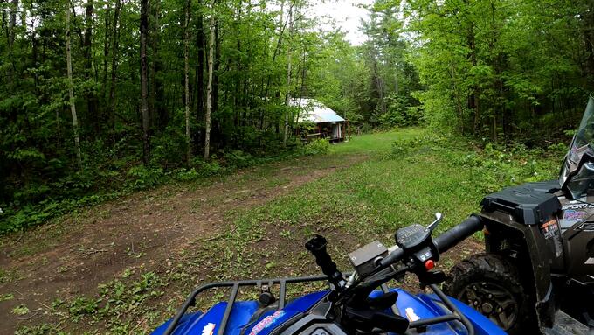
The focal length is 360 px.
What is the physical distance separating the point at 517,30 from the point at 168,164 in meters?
11.4

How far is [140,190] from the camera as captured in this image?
32.4 feet

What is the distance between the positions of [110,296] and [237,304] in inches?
133

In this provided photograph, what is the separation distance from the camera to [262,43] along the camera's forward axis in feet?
48.6

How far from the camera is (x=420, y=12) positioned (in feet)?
39.3

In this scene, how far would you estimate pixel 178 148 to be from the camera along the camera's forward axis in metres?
12.5

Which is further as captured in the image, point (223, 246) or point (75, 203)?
point (75, 203)

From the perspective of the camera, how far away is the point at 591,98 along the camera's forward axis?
3.11 metres

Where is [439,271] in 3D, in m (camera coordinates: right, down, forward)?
(0.57, 0.42, 1.47)

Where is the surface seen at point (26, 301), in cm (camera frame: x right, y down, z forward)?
(-349, 173, 470)

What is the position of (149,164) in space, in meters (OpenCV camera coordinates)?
(-4.59, -0.11, 11.35)

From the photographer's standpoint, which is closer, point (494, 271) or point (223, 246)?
point (494, 271)

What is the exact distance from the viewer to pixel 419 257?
1.45 metres

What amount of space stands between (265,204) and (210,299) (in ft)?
11.6

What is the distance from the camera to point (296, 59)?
56.7ft

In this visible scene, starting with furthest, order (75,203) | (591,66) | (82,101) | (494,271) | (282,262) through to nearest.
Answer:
(82,101) > (591,66) > (75,203) > (282,262) > (494,271)

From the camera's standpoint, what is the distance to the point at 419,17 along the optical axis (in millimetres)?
12078

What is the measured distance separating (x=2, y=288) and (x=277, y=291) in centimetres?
404

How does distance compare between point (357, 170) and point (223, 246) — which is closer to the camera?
point (223, 246)

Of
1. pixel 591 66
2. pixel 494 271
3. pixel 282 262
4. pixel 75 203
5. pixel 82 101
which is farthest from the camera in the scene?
pixel 82 101

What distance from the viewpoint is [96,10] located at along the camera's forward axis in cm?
1269

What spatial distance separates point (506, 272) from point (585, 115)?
160cm

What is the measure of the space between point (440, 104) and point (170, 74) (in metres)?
11.3
